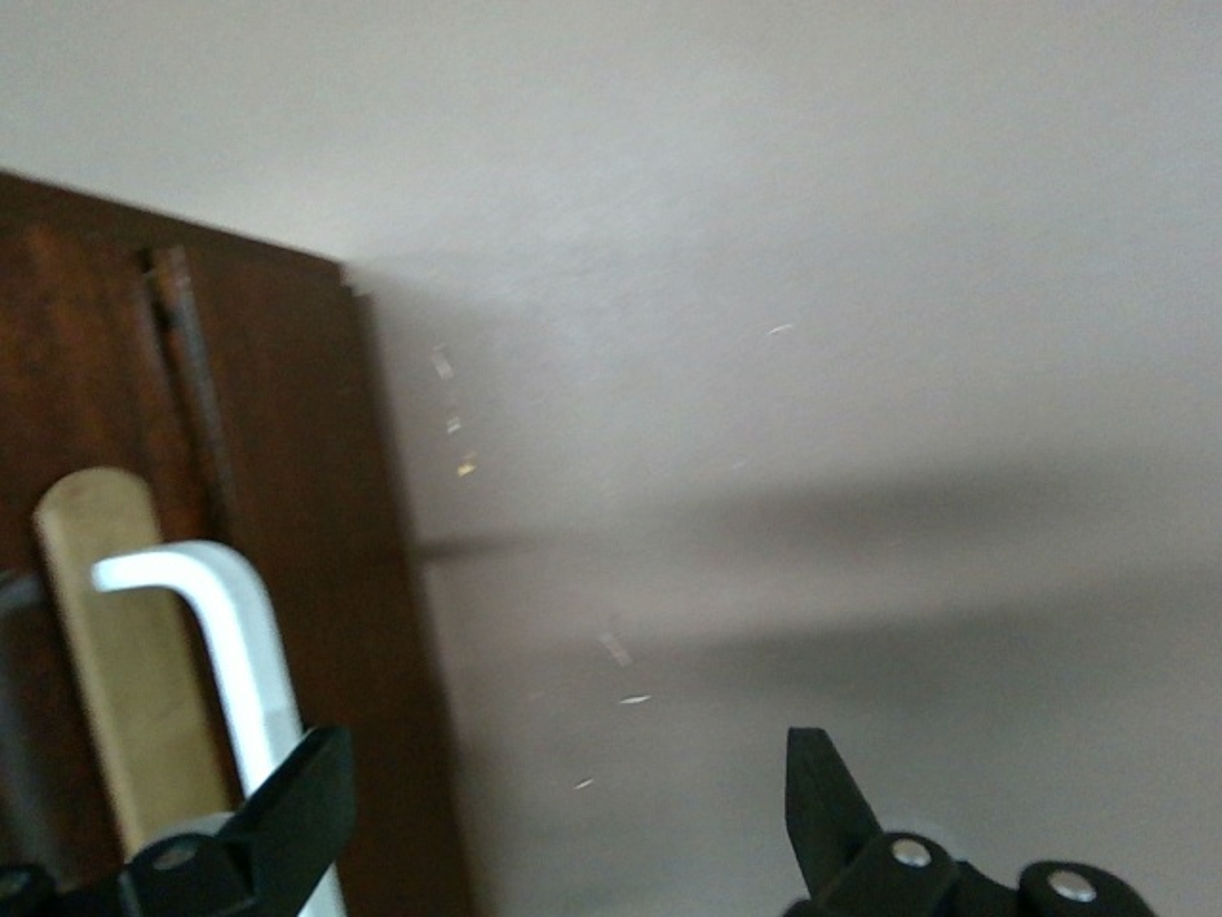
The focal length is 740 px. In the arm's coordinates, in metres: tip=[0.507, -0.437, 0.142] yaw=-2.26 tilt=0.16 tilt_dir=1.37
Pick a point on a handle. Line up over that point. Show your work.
Handle: at (230, 631)
Where the gripper would land: (643, 558)
Gap right in the image ≈ -0.081 m
Gap up in the image ≈ 0.024 m, ignoring height (the point only appears below the landing spot because of the viewpoint)
Image right, in the arm's axes = (cos(yaw), sin(yaw)) = (cos(-2.26), sin(-2.26)) = (-0.636, -0.772)
Image up, in the arm's axes = (-sin(yaw), cos(yaw)) = (0.772, -0.636)
Move = gap right × image right + gap up × image up = -0.081 × (-0.636, -0.772) + 0.024 × (0.772, -0.636) = (0.070, 0.047) m
Target = tip + move = (0.507, -0.437) + (0.070, 0.047) = (0.577, -0.390) m
Length of the move = √(0.070² + 0.047²) = 0.084 m
Lined up already (within 0.02 m)? 0.084 ≥ 0.02, so no
